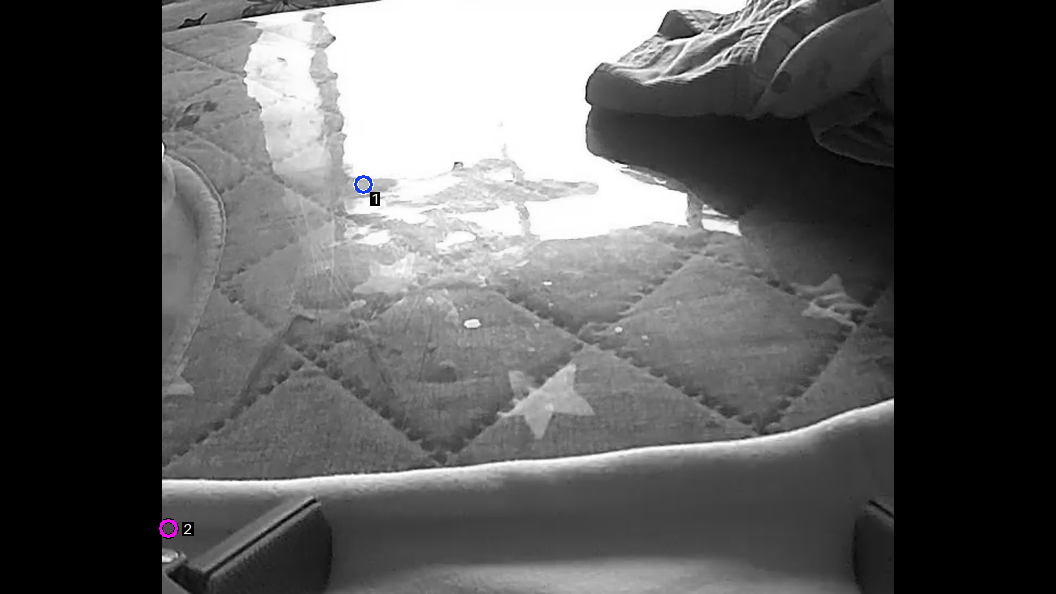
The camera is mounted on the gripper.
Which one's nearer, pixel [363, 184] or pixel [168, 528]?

Pixel [168, 528]

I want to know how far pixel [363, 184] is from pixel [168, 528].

176 mm

